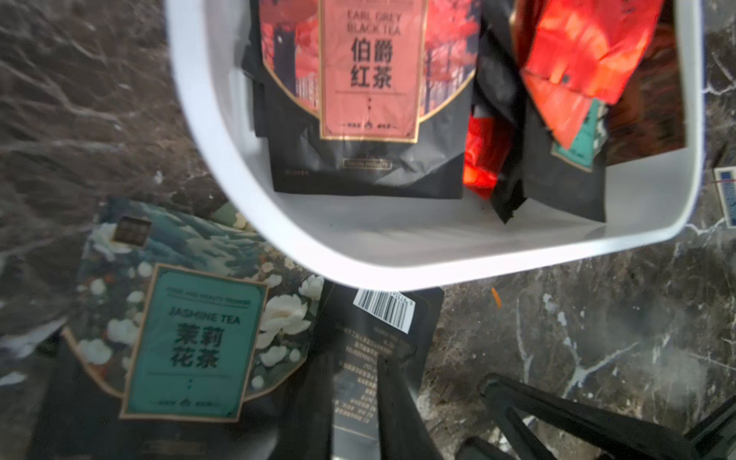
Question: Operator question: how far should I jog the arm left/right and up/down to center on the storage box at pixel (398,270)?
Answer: Right: 0.009 m and up: 0.050 m

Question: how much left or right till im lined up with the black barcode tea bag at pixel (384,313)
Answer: Right: 0.011 m

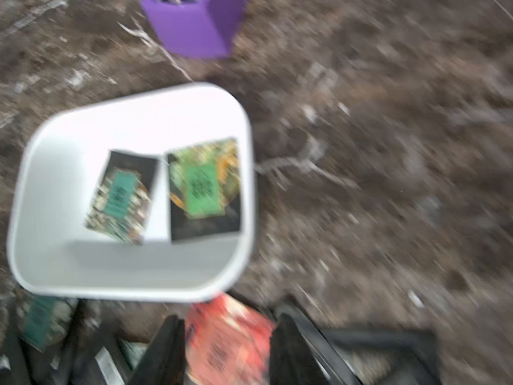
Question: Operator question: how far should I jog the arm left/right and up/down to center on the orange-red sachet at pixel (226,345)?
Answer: Right: 0.002 m and down: 0.150 m

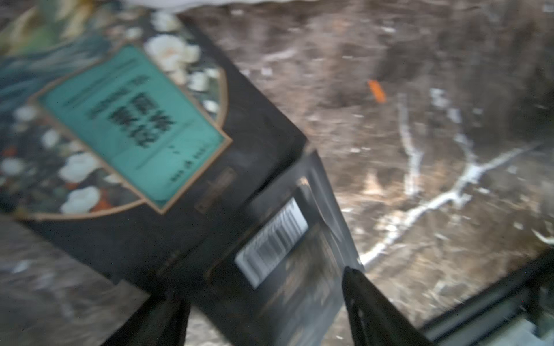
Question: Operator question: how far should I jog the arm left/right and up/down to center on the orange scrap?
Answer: Right: 0.067 m and up: 0.073 m

